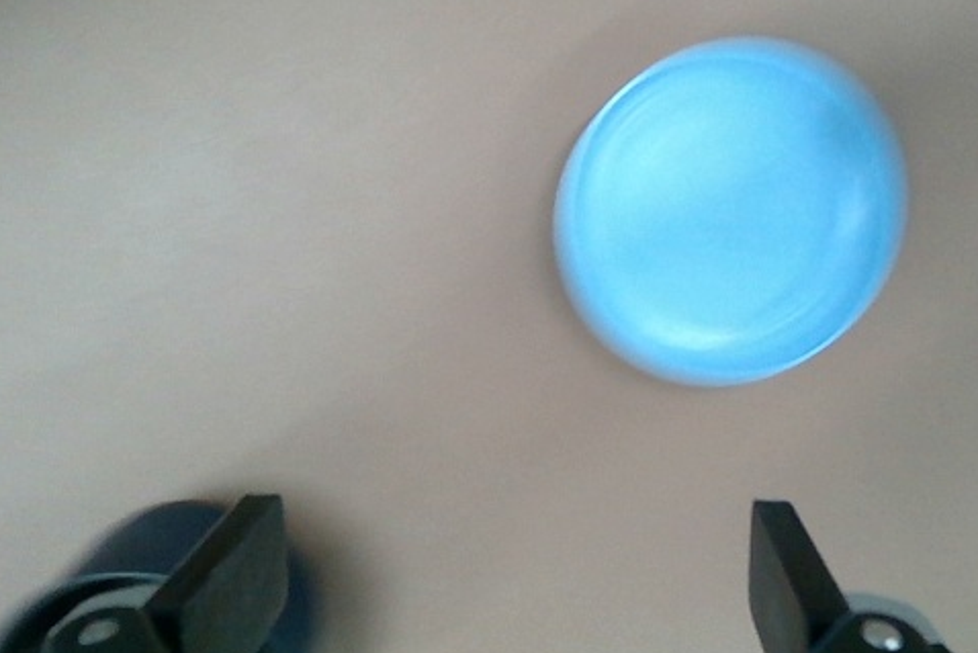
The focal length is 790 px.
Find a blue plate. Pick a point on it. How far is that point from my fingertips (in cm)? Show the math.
Where the fingertips would meet: at (523, 514), depth ≈ 16.4 cm
Blue plate: at (731, 193), depth ≈ 47.4 cm
Forward = object depth - fingertip depth = 47.4 - 16.4 = 31.0 cm
Right of the fingertips ≈ 10.4 cm
Down from the fingertips ≈ -7.9 cm
Total distance = √(forward² + right² + down²) = √(31.0² + 10.4² + (-7.9)²) = 33.6 cm
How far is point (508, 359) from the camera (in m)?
0.496
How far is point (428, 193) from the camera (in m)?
0.477
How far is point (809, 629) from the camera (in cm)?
11.2
